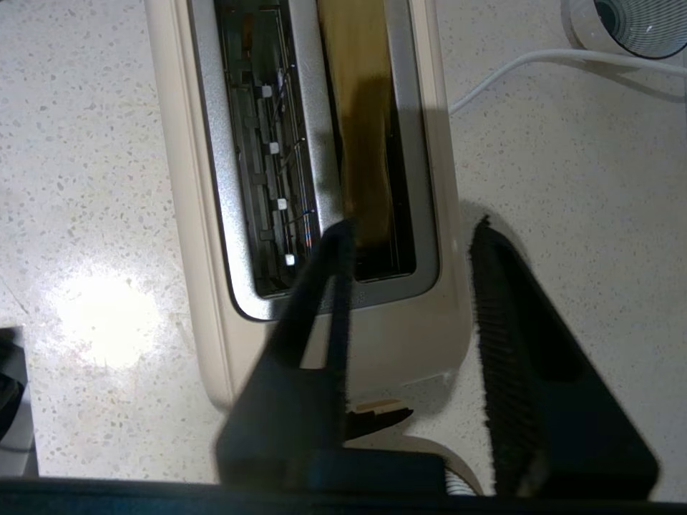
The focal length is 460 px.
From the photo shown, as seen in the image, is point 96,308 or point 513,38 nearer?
point 96,308

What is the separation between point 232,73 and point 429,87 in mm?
85

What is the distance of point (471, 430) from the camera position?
1.296ft

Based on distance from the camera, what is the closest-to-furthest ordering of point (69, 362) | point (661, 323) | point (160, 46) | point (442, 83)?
point (160, 46)
point (442, 83)
point (69, 362)
point (661, 323)

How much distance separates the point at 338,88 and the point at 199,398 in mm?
252

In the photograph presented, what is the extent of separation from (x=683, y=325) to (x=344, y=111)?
448 millimetres

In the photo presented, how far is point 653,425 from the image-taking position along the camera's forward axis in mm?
442

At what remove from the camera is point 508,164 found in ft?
1.309

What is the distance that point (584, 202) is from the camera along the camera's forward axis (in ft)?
1.369

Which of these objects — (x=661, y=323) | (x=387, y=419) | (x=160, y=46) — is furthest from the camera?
(x=661, y=323)

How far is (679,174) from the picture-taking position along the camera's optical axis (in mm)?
442

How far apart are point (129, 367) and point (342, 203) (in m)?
0.226

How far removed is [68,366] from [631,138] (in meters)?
0.515

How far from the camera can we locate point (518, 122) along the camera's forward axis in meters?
0.401

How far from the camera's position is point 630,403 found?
0.436m

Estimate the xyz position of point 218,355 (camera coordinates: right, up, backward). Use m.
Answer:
(-0.050, -0.040, -0.188)

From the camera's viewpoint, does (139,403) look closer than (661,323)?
Yes

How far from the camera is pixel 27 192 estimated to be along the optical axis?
12.47 inches

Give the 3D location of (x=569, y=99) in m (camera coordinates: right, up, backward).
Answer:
(0.209, 0.146, -0.412)

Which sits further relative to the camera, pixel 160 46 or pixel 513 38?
pixel 513 38

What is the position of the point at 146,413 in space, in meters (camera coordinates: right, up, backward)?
(-0.140, -0.112, -0.336)

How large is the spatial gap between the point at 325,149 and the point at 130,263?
20.2cm

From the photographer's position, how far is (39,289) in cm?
32.0
